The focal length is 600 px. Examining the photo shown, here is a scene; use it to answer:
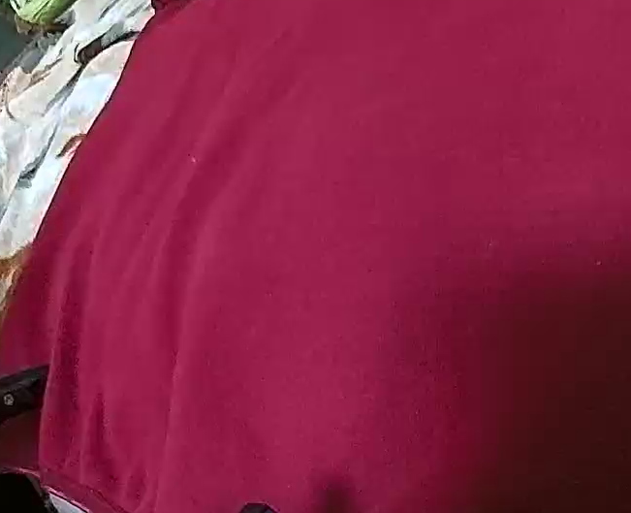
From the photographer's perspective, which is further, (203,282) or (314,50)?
(314,50)

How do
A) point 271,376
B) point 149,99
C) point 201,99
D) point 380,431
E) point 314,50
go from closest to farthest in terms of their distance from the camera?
point 380,431
point 271,376
point 314,50
point 201,99
point 149,99

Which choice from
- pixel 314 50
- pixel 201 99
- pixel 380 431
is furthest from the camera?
pixel 201 99

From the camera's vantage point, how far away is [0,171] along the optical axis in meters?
0.516

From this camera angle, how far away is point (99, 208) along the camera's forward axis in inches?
12.23

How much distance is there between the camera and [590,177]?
130 mm

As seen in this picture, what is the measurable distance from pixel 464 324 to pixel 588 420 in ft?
0.125

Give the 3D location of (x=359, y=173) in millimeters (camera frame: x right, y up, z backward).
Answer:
(13, 26, -183)

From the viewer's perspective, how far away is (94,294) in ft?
0.892

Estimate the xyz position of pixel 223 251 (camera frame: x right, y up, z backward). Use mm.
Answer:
(-33, 2, -210)

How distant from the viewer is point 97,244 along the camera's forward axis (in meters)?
0.292

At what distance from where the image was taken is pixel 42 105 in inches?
22.18

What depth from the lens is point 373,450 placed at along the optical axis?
0.135 meters

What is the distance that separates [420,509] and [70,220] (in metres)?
0.275

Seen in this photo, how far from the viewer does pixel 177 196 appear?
0.251 metres

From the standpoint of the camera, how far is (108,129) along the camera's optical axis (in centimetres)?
35.7

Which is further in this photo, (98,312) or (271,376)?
(98,312)

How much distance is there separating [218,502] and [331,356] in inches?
2.23

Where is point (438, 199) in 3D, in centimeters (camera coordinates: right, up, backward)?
(3.2, 1.5, -15.7)

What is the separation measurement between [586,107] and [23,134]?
1.796 ft

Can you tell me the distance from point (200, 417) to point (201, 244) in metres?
0.066

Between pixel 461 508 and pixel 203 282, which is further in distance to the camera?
pixel 203 282
